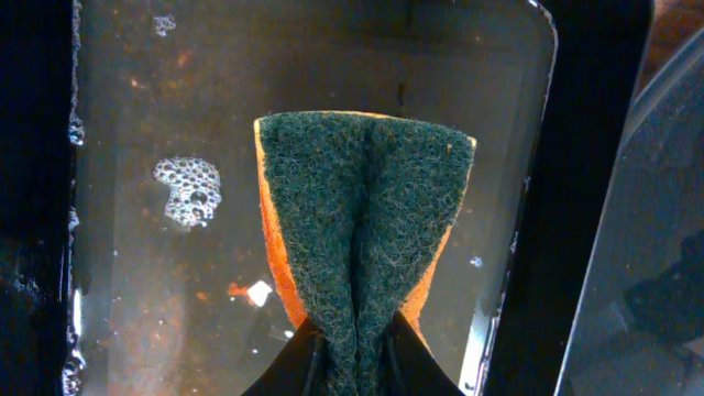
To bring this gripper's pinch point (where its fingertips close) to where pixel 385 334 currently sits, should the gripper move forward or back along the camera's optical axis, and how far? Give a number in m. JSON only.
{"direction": "back", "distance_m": 0.020}

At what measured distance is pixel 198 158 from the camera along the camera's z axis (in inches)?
5.31

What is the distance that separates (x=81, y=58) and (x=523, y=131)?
0.17 metres

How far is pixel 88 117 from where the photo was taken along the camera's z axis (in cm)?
12.9

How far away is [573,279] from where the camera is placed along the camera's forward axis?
12.0cm

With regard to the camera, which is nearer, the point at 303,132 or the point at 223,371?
the point at 303,132

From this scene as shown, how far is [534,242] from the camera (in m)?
0.14

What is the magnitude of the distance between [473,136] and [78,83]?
0.15 metres

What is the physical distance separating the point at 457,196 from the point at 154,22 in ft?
0.39

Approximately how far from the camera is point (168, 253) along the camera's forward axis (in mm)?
141

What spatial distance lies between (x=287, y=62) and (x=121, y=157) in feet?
0.24

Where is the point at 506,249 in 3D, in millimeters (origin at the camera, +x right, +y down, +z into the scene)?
(63, 21, 148)

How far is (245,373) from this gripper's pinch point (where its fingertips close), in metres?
0.08

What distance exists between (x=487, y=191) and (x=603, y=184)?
0.04 meters

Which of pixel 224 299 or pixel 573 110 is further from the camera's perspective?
pixel 224 299

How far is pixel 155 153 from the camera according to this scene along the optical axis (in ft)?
0.44

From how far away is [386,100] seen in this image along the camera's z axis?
13.5 centimetres

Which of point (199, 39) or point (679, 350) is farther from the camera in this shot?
point (679, 350)

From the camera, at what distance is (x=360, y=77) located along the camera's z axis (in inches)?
5.24

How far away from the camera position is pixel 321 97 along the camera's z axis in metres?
0.13

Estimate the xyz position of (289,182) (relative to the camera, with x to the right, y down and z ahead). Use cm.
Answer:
(-1.7, -0.4, 9.4)

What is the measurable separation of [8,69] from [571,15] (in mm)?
180

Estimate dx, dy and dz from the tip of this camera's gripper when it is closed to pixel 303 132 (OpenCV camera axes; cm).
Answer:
(-1.3, -5.2, 0.2)

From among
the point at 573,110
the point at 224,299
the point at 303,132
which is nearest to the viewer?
the point at 303,132

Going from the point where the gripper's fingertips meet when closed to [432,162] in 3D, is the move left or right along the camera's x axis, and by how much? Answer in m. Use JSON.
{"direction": "right", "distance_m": 0.022}

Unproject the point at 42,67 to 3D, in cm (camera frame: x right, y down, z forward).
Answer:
(-10.0, -4.2, 11.3)

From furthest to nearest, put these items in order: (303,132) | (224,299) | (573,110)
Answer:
(224,299)
(573,110)
(303,132)
